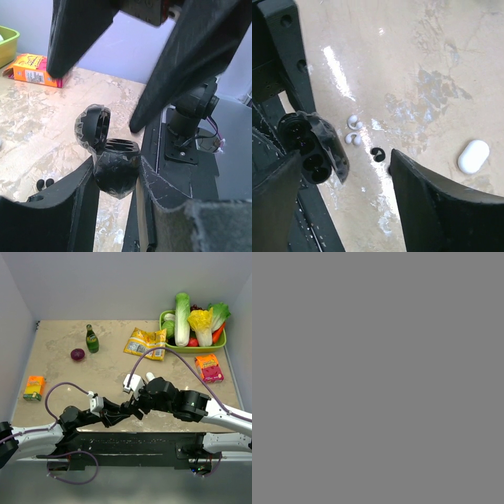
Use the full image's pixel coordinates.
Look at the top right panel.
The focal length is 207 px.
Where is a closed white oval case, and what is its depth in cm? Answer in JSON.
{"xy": [473, 156], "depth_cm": 36.4}
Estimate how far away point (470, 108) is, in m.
0.395
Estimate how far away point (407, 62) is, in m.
0.394
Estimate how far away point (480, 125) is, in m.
0.393
